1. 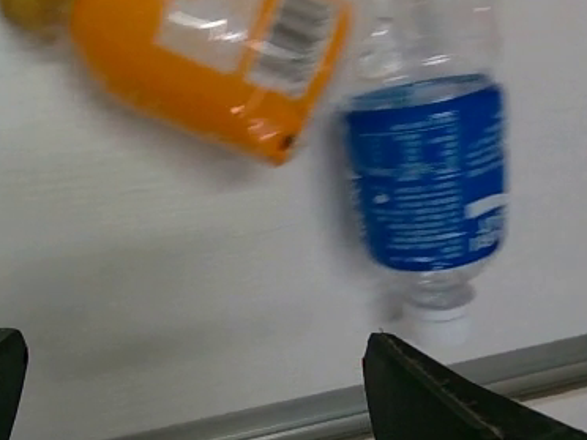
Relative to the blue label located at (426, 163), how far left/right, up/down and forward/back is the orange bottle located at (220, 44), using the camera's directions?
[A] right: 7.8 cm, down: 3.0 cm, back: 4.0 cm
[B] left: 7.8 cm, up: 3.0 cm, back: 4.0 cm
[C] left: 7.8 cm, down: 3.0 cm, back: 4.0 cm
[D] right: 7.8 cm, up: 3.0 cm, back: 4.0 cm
B
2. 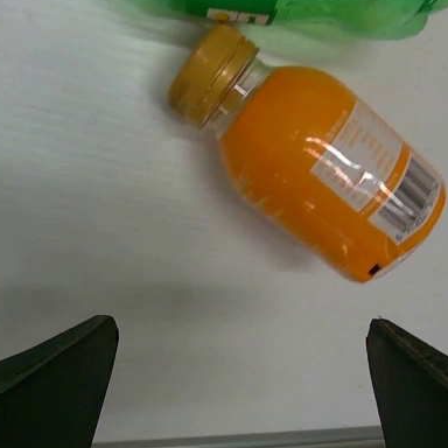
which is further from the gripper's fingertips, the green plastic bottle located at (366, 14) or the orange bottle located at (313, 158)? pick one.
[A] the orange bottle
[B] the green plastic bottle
B
